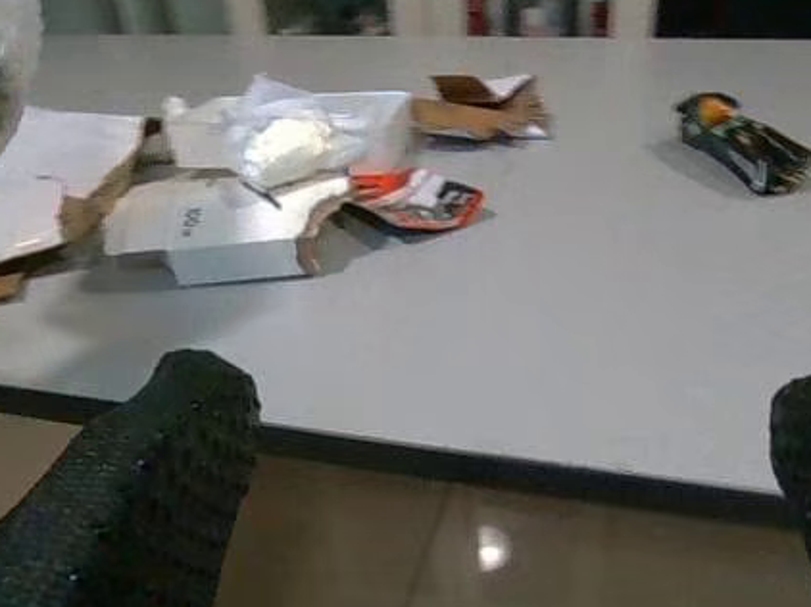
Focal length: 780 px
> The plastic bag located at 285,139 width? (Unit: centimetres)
7 centimetres
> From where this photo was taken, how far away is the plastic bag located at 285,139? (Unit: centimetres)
41 centimetres
